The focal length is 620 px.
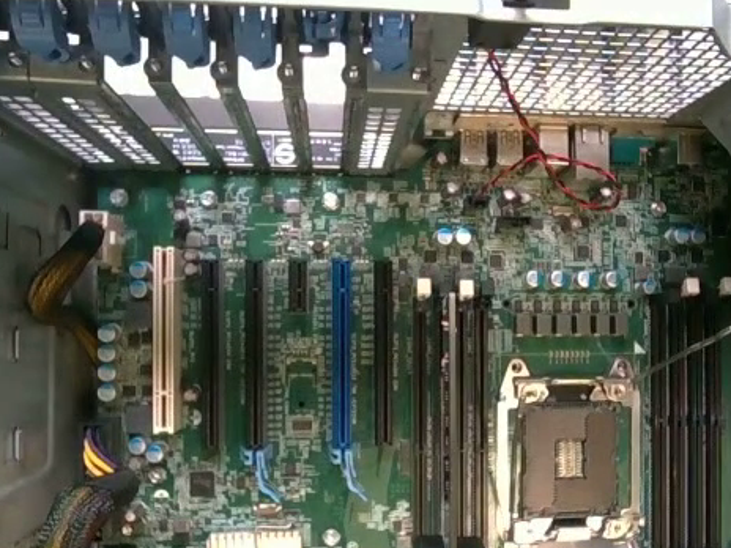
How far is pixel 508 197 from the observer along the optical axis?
30.5 cm

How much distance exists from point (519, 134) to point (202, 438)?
0.693 ft

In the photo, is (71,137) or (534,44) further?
(71,137)

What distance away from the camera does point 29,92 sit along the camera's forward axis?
207 millimetres

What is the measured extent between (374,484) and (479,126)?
0.180 metres

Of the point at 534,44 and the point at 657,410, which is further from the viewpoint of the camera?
the point at 657,410

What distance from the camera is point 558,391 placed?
0.308m

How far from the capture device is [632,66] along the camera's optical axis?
0.231 metres

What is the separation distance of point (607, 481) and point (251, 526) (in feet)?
0.593

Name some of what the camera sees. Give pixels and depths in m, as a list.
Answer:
- CPU socket (571,454): 0.305 m
- green motherboard (306,235): 0.310 m

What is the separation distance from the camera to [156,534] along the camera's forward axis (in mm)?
292

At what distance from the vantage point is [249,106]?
0.223 m

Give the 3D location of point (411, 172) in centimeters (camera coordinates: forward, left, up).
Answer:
(31.5, -2.4, 5.1)

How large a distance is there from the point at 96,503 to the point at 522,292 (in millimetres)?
212

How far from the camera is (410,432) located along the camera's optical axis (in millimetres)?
303

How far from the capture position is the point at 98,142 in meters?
0.263

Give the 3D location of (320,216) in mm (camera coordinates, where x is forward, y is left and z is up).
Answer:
(311, 22, 28)
